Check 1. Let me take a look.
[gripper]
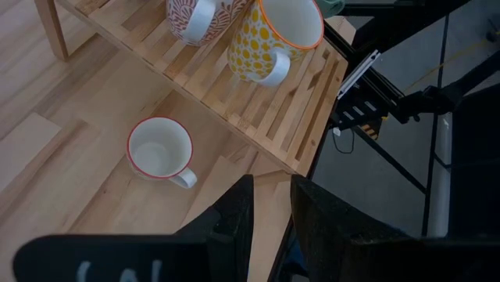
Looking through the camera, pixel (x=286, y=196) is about 521 mm away.
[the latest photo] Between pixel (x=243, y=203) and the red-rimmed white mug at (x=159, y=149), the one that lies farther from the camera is the red-rimmed white mug at (x=159, y=149).
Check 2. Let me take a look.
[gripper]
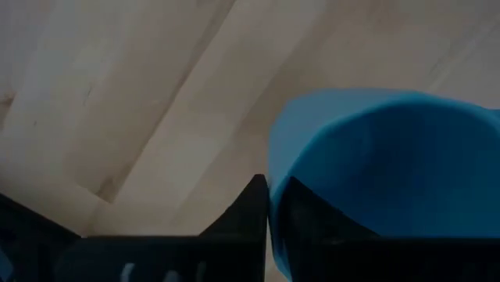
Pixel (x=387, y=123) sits 137 mm from the camera.
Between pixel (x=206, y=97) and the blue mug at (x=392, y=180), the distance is 119 mm.
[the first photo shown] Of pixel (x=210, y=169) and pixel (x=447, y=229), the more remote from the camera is pixel (x=447, y=229).
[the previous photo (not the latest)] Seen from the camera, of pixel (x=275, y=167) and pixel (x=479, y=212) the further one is pixel (x=479, y=212).
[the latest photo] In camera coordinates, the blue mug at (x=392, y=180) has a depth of 141 mm.
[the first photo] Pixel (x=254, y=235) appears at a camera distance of 465 mm.
